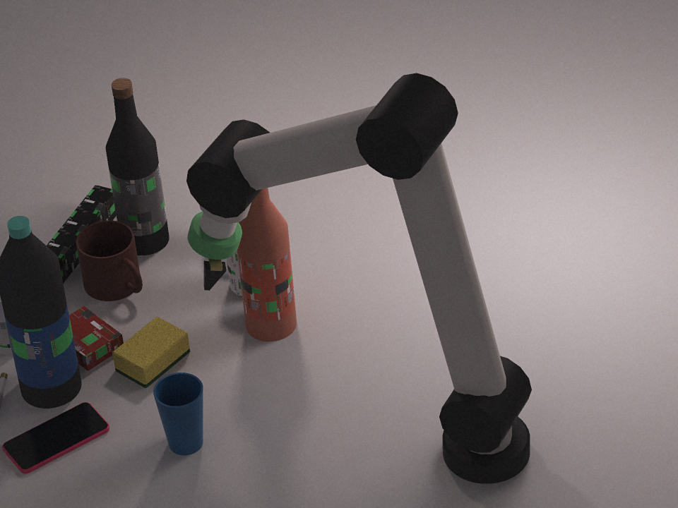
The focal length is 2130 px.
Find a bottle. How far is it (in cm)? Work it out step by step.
Pixel: (266, 271)
Edge pixels: (238, 267), (291, 262)
Apparent size = √((291 − 238)² + (267 − 262)²) = 53 px
True size ≈ 7.6 cm
Depth = focal length × true size / apparent size = 2130 × 7.6 / 53 = 305.4 cm
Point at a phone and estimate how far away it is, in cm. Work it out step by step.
Pixel: (55, 437)
Edge pixels: (11, 460), (99, 414)
Apparent size = √((99 − 11)² + (460 − 414)²) = 99 px
True size ≈ 14.2 cm
Depth = focal length × true size / apparent size = 2130 × 14.2 / 99 = 305.5 cm
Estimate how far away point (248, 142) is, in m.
2.784
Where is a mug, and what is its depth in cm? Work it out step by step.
Pixel: (109, 260)
Edge pixels: (101, 221), (115, 300)
Apparent size = √((115 − 101)² + (300 − 221)²) = 80 px
True size ≈ 12.3 cm
Depth = focal length × true size / apparent size = 2130 × 12.3 / 80 = 327.5 cm
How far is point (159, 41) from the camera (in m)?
3.720
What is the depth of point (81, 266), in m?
3.199
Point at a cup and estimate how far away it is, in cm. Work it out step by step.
Pixel: (181, 411)
Edge pixels: (178, 372), (178, 454)
Apparent size = 454 − 372 = 82 px
True size ≈ 11.5 cm
Depth = focal length × true size / apparent size = 2130 × 11.5 / 82 = 298.7 cm
